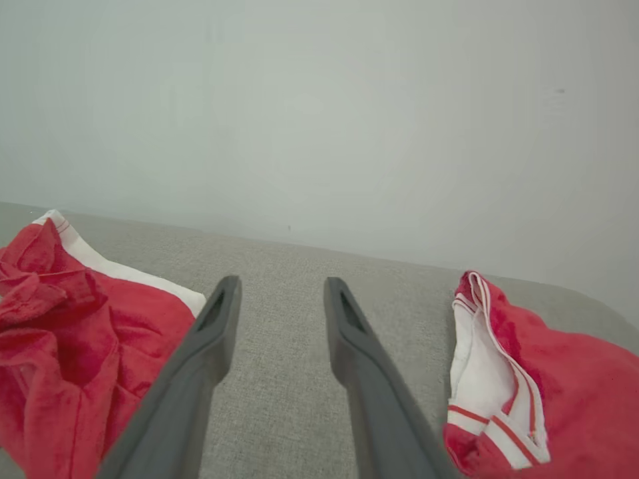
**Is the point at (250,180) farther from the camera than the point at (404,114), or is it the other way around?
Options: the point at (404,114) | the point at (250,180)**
the point at (250,180)

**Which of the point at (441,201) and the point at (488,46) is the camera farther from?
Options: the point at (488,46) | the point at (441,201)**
the point at (441,201)

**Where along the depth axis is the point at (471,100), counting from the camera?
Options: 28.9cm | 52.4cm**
52.4cm

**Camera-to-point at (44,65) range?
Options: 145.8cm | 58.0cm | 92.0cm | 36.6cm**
58.0cm

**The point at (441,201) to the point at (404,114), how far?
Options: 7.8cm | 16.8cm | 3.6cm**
16.8cm

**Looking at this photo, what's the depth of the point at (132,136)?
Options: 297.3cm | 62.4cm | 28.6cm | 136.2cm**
62.4cm

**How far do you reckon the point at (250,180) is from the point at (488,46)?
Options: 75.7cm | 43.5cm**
43.5cm

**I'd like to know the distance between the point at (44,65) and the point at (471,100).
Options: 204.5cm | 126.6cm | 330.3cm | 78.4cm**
78.4cm

